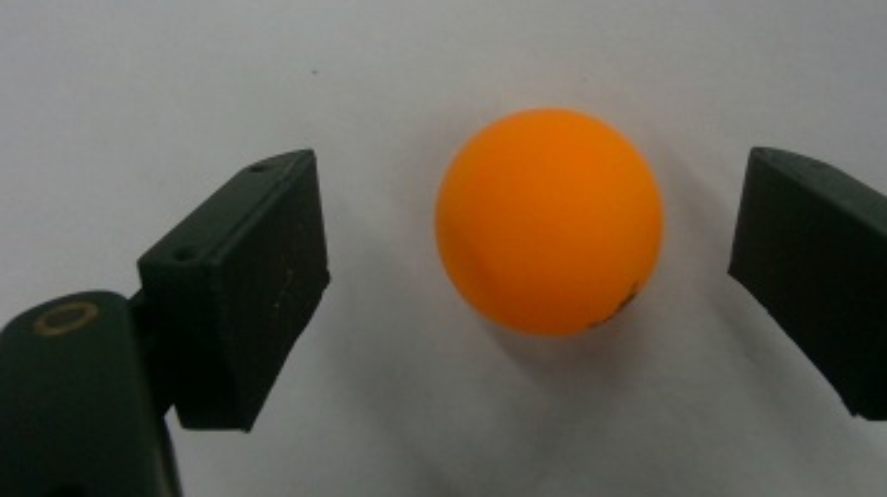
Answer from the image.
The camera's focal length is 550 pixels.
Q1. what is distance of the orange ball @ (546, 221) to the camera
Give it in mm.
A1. Close to 86 millimeters.

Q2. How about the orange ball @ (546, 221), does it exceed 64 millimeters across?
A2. nope

